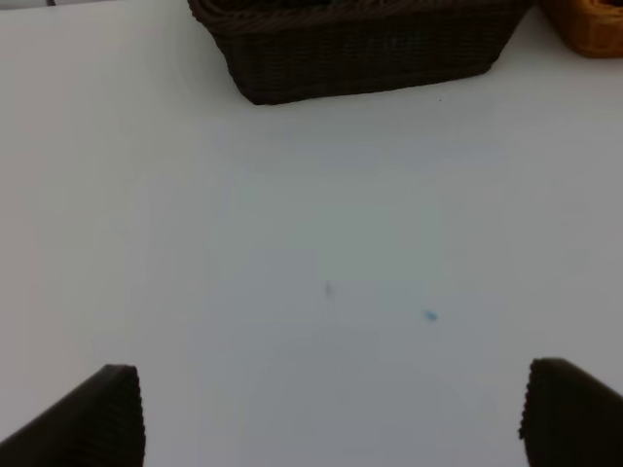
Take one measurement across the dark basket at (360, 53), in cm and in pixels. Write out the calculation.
Real size ≈ 25.4 cm
Opposite edges: (222, 52), (500, 52)
Size in pixels = 500 − 222 = 278 px
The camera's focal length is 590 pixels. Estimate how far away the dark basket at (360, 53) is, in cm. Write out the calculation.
Distance = focal length × real size ÷ size in pixels = 590 × 25.4 ÷ 278 = 53.9 cm
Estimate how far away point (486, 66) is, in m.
0.562
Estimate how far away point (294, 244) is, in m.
0.448
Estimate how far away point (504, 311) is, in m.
0.411
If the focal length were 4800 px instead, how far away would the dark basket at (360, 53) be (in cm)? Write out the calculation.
Distance = focal length × real size ÷ size in pixels = 4800 × 25.4 ÷ 278 = 438.6 cm
